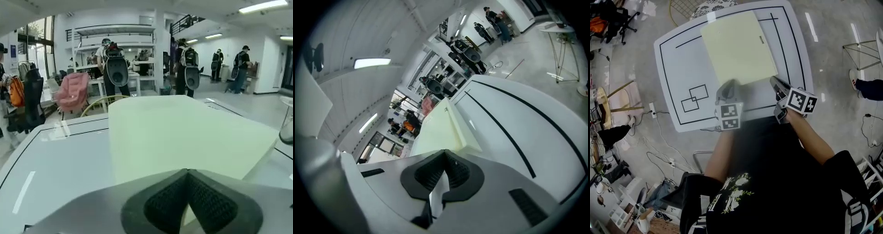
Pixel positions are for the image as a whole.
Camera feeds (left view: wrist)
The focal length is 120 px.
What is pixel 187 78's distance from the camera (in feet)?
6.700

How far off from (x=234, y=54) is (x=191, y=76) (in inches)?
143.33

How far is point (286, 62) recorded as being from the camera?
2.657 m

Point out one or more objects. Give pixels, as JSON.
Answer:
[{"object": "pale cover", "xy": [175, 142]}]

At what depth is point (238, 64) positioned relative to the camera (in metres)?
2.977

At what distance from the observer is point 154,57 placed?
2971 mm

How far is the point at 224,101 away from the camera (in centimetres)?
271.5

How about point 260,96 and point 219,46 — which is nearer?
point 260,96

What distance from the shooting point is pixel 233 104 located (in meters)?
2.431

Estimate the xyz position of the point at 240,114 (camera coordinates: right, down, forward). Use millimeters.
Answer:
(329, -7, 322)

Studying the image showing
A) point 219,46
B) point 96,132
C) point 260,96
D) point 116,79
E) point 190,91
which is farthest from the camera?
point 219,46

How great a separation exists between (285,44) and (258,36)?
2356mm

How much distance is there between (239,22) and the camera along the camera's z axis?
101.10 inches

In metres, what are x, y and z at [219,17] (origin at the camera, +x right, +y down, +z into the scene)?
(2.130, -3.401, 2.608)

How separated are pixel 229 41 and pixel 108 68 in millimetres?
5123

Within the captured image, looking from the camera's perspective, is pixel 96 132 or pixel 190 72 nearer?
pixel 96 132

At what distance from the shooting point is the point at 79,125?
15.40 inches

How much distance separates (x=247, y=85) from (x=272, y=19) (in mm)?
2651
